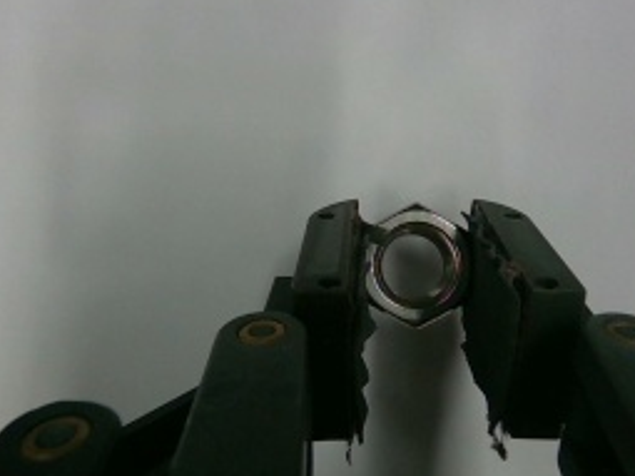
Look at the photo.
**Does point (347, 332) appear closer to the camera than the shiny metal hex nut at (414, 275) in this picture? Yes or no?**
Yes.

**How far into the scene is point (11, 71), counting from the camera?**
Somewhere near 5.1 inches.

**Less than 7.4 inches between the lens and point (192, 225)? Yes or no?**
Yes.

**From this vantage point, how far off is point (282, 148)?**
4.8 inches or so.

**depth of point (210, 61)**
Somewhere near 4.9 inches.

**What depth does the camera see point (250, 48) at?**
Close to 4.9 inches.

